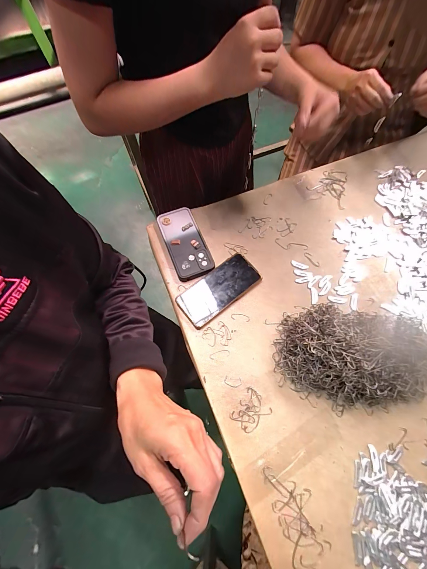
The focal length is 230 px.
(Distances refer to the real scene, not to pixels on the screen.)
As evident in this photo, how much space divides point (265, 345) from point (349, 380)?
0.141 metres

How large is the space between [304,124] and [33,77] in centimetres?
212.8

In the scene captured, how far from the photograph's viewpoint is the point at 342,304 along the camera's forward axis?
1.505 ft

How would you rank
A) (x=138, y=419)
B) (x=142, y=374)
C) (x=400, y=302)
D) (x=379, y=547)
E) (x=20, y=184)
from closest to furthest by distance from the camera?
1. (x=20, y=184)
2. (x=138, y=419)
3. (x=142, y=374)
4. (x=379, y=547)
5. (x=400, y=302)

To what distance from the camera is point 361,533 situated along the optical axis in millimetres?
320

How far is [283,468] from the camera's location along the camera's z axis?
35.4 cm

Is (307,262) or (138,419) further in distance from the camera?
(307,262)

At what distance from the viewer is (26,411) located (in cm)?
20.6

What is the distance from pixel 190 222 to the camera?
0.521 meters

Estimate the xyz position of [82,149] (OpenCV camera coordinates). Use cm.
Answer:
(-91.9, -94.9, 169.5)

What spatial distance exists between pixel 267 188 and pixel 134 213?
119.6 centimetres

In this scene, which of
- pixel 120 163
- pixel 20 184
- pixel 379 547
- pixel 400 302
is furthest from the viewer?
pixel 120 163

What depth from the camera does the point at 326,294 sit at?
466 mm

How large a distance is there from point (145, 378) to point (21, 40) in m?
2.530

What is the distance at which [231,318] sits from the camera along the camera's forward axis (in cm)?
45.2

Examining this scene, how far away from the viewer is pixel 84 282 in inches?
9.92

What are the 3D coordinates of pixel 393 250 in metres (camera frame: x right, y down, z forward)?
(0.395, -0.074, 0.506)

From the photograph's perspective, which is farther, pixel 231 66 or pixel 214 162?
pixel 214 162

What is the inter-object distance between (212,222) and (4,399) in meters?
0.451

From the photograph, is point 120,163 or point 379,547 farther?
point 120,163

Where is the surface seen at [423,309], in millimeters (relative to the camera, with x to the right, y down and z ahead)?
(416, 50, 454)

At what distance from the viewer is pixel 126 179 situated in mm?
1624

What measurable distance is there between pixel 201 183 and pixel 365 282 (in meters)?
0.415
